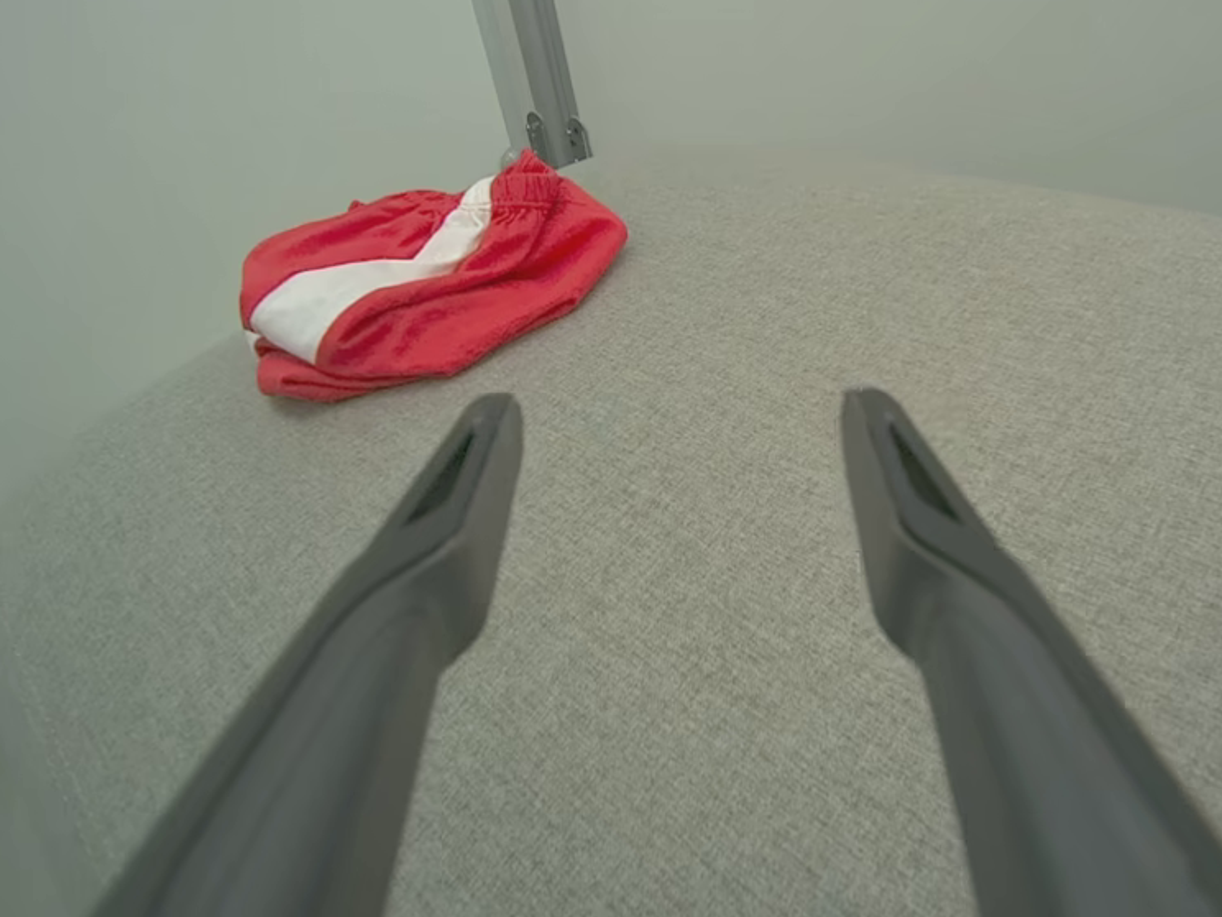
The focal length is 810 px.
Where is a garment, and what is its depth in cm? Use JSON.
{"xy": [393, 290], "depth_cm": 36.2}
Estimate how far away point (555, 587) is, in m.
0.256
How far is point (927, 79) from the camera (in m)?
0.739
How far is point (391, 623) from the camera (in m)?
0.076
